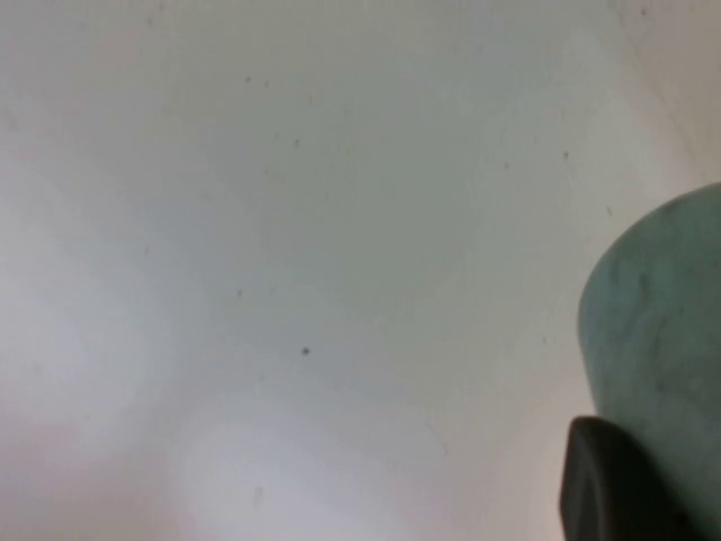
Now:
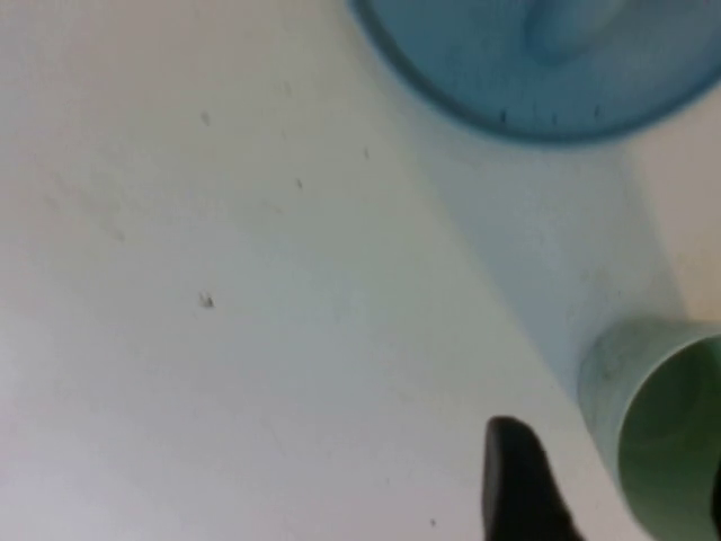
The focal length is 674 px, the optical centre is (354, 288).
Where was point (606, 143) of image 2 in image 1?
out of view
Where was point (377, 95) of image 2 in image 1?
out of view
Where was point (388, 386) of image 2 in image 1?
[257, 166]
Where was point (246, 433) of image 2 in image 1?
[33, 225]
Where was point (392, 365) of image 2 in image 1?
[264, 134]
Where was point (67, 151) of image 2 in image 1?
out of view
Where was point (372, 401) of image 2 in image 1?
[232, 189]
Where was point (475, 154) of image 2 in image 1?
out of view
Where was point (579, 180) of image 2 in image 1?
out of view
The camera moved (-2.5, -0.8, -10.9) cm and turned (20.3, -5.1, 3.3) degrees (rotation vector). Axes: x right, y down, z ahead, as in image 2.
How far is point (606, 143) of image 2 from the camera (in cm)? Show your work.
Same point in image 1: out of view, so can't triangulate
Estimated depth ≈ 28.4 cm
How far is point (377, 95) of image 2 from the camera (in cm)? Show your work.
Same point in image 1: out of view, so can't triangulate
Estimated depth ≈ 28.5 cm
